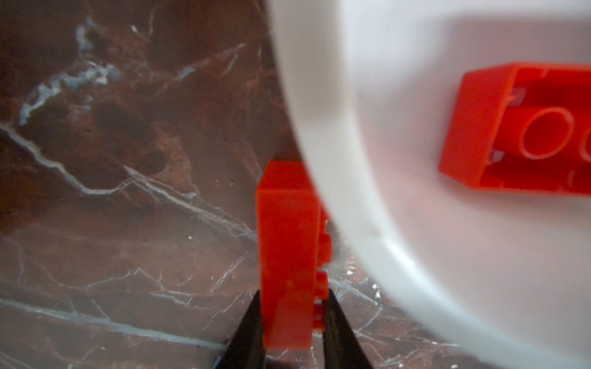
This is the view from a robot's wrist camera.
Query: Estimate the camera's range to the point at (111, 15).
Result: approx. 75 millimeters
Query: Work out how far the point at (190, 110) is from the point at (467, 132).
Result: approx. 100 millimeters
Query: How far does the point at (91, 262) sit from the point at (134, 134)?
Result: approx. 80 millimeters
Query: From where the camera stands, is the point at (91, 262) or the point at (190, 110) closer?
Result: the point at (190, 110)
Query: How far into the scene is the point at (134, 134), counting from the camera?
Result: approx. 90 millimeters
